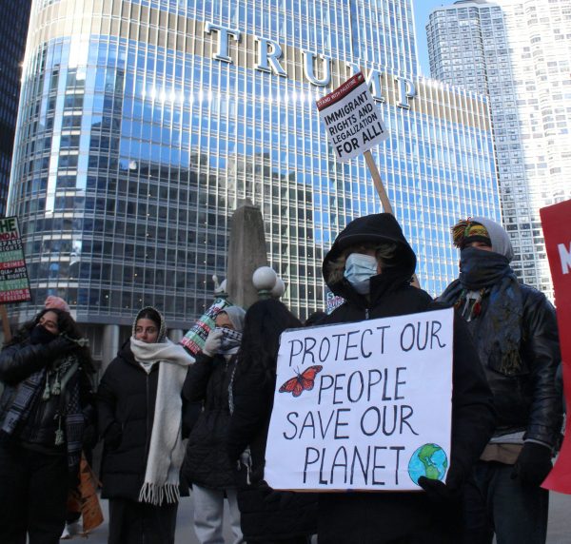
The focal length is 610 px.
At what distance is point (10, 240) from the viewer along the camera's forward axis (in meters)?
7.76

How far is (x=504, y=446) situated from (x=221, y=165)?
63.2 m

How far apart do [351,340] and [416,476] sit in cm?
57

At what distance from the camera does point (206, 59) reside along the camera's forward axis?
66.9m

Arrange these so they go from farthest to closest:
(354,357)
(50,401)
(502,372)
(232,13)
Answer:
(232,13), (50,401), (502,372), (354,357)

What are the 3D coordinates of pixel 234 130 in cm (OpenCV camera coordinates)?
(-550, -1527, 6612)

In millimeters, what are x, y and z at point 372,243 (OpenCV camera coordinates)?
(358, -115, 2518)

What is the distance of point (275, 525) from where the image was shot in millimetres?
3281

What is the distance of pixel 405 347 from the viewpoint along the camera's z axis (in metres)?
2.19

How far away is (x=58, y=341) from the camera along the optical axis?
448 centimetres

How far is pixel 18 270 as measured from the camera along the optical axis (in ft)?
25.2

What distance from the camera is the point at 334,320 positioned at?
8.36 feet

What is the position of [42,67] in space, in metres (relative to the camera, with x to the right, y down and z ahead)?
(-24.21, -20.42, 60.94)

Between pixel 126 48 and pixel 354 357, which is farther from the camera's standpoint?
pixel 126 48

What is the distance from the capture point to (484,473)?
2.92 metres

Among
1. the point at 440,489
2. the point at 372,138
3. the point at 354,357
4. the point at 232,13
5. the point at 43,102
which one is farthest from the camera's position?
the point at 232,13

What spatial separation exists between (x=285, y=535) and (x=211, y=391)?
1540 mm

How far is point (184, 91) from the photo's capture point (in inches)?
2514

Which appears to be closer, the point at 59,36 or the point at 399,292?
the point at 399,292

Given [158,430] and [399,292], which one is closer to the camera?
[399,292]

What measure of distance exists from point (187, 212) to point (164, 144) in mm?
7193

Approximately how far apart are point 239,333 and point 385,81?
79461mm

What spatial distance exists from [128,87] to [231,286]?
183 ft
